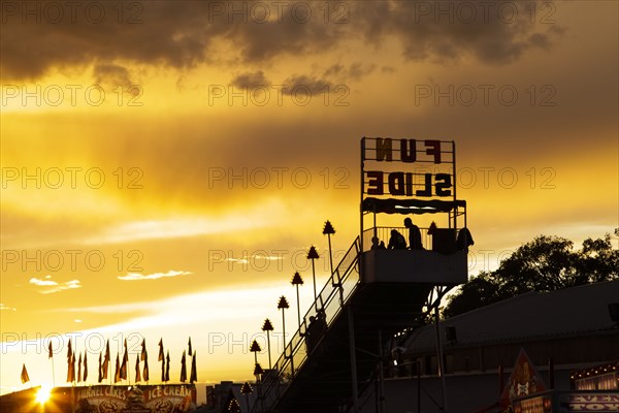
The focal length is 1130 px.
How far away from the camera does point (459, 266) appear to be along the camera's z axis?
184ft

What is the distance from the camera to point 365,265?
55.1m

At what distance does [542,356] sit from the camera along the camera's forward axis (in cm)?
6550

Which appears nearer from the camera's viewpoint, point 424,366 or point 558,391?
point 558,391

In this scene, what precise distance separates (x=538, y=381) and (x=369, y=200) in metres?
17.0

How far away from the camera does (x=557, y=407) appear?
32938mm

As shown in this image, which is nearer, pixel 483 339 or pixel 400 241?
pixel 400 241

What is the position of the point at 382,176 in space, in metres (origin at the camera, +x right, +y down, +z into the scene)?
(3.77, -1.58, 58.78)

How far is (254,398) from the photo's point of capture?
78188 mm

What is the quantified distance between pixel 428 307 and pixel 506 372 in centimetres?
1125

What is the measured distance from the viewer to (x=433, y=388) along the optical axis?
3039 inches

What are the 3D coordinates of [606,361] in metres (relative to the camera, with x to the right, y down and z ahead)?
(15.91, 8.33, 60.88)

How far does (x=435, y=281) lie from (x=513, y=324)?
21.2 m

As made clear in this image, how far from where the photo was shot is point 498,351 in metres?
69.1

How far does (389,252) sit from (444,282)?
10.5ft

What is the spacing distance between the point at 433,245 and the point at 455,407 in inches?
763

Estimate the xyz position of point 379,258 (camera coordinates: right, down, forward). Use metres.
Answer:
(3.34, 2.50, 54.34)

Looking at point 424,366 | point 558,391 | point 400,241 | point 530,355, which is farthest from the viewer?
point 424,366

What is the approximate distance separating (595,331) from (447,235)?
11.9 m

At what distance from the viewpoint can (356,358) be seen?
2362 inches

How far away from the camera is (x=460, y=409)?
7100 cm

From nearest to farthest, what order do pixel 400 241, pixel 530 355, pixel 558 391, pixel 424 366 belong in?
pixel 558 391
pixel 400 241
pixel 530 355
pixel 424 366

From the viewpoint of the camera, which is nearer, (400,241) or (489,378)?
(400,241)
